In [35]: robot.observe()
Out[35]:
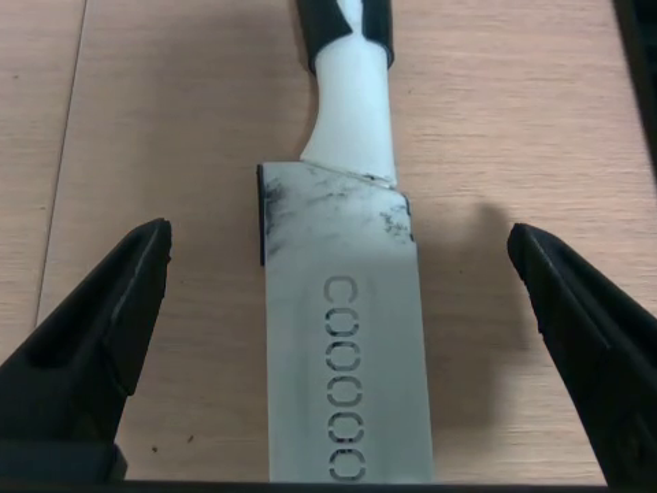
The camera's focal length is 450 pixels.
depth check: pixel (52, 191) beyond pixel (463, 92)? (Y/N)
N.
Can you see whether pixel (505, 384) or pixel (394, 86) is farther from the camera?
Pixel (394, 86).
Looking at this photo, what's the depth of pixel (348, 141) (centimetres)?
Around 13.9 centimetres.
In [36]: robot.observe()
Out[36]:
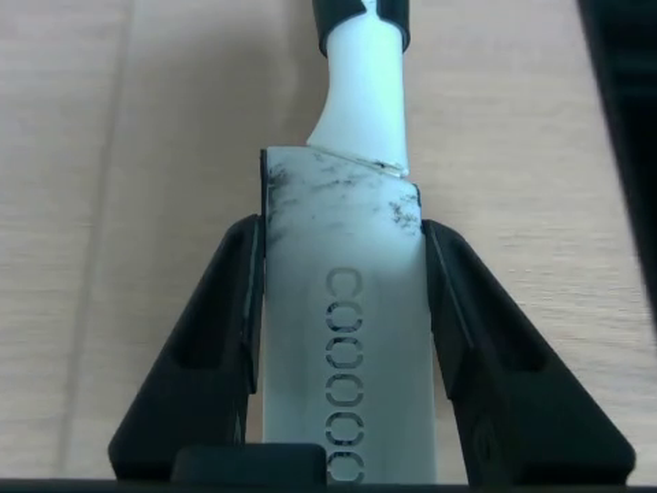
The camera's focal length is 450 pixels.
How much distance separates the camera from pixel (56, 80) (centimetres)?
Around 18.6 centimetres.
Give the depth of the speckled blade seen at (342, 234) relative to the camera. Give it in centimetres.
Around 12.7 centimetres.
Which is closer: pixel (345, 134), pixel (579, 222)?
Pixel (345, 134).
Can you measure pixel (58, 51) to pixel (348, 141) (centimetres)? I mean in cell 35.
Around 12.2 centimetres.
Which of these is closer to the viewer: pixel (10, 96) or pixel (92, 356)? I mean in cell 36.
Pixel (92, 356).
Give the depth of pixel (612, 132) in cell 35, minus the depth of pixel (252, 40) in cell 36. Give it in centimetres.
-3.1 centimetres.
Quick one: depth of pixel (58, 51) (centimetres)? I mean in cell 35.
Around 16.7 centimetres.
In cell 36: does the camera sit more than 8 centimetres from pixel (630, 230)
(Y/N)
Y.
